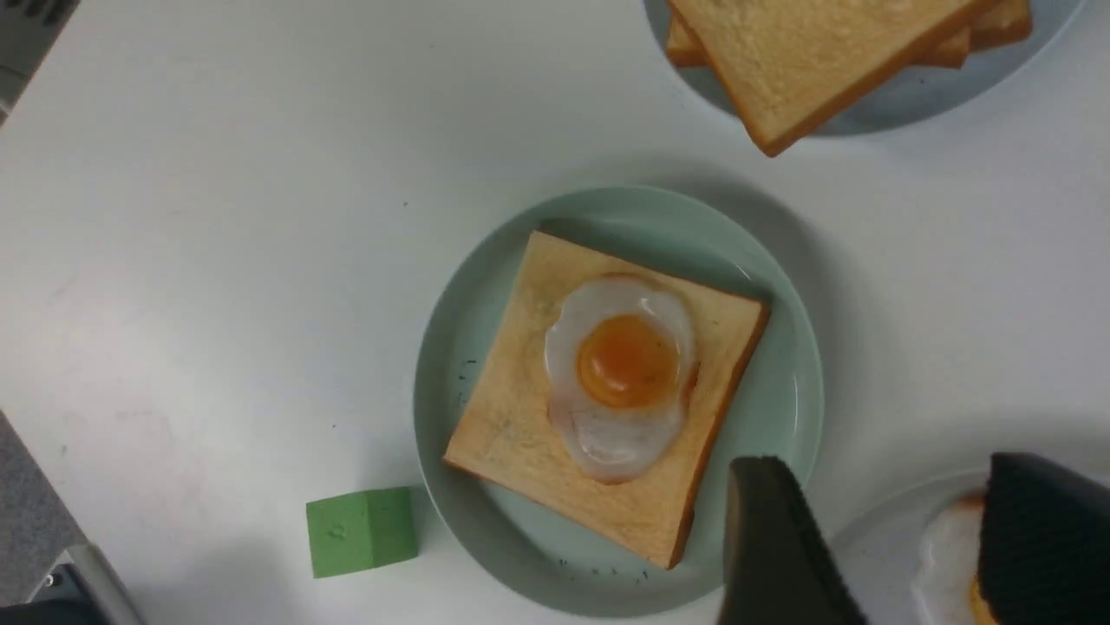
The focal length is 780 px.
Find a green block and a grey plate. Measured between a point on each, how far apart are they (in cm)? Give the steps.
Green block: pixel (360, 522), depth ≈ 35.9 cm
Grey plate: pixel (653, 226), depth ≈ 35.4 cm
Offset across the image ≈ 18.9 cm
Depth offset = 35.9 - 35.4 = 0.5 cm
Distance = √(offset across the image² + depth offset²) = √(18.9² + 0.5²) = 18.9 cm
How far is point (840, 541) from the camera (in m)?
0.300
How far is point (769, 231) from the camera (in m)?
0.341
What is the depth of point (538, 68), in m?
0.395
